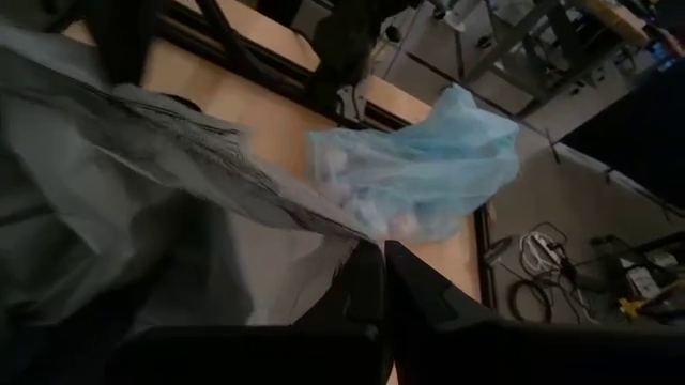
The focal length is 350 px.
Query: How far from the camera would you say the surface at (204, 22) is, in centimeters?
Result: 53.5
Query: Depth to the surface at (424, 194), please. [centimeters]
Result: 53.3
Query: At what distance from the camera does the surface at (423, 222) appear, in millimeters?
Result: 561
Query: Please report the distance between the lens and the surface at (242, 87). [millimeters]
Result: 551
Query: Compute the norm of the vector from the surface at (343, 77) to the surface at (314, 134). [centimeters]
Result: 11.3
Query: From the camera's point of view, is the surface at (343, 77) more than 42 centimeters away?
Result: Yes.
